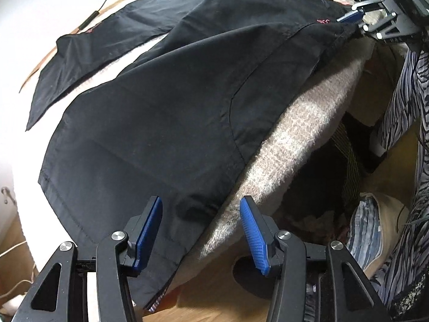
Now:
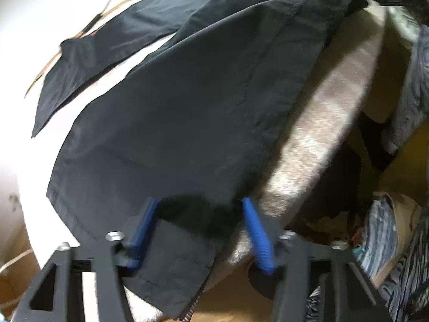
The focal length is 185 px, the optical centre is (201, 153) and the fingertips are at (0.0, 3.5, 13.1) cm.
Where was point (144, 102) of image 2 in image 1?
[134, 100]
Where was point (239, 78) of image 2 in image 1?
[224, 92]
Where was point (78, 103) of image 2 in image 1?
[72, 96]
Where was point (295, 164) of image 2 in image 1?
[270, 159]
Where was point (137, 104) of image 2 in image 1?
[127, 102]
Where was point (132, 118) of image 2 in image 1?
[122, 114]
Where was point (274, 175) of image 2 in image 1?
[250, 168]
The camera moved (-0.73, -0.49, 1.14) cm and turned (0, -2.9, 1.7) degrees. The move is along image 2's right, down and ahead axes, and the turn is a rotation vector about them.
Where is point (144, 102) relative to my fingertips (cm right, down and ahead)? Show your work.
In image 1: (134, 100)
Lens distortion: small
Without the rotation = (134, 100) rotated by (0, 2.9, -1.7) degrees = (143, 103)
Shift in x = 143 - 144 = -1 px, too small to triangulate
Depth by eye ≈ 14.7 cm
Right of the camera ≈ -4.8 cm
Down from the camera ≈ -4.3 cm
From the fingertips = (right, down, depth) - fingertips = (-4.8, -4.3, 14.7) - (0.0, 3.5, 13.1) = (-4.8, -7.8, 1.6) cm
Would the fingertips close on that exact spot? no
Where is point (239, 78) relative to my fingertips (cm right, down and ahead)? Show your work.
In image 1: (224, 92)
Lens distortion: too large to triangulate
Depth by eye ≈ 13.7 cm
Right of the camera ≈ 3.1 cm
Down from the camera ≈ -6.0 cm
From the fingertips = (right, down, depth) - fingertips = (3.1, -6.0, 13.7) - (0.0, 3.5, 13.1) = (3.1, -9.5, 0.6) cm
Would the fingertips close on that exact spot? no
